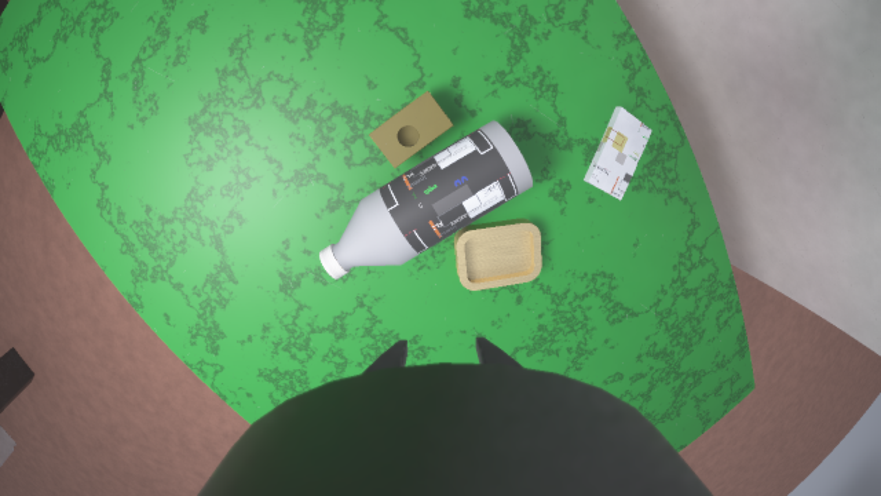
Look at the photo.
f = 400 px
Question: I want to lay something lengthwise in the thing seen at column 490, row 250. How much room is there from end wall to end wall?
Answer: 6.9 centimetres

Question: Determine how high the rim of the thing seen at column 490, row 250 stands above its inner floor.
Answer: 1.0 centimetres

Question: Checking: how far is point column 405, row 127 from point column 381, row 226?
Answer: 8.9 centimetres

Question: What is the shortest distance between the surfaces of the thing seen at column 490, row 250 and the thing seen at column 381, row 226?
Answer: 1.5 centimetres

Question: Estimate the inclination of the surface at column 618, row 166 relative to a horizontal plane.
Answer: 13 degrees

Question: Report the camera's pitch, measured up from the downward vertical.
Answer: 20 degrees

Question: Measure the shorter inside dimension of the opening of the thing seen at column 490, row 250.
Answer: 4.7 centimetres

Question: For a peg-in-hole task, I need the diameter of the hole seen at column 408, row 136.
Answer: 1.8 centimetres

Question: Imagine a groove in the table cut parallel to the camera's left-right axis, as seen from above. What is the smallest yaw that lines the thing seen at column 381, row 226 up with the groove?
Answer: 31 degrees

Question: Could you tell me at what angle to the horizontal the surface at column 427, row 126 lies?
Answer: 0 degrees

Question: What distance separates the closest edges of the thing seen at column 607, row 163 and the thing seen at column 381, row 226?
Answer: 7.3 centimetres

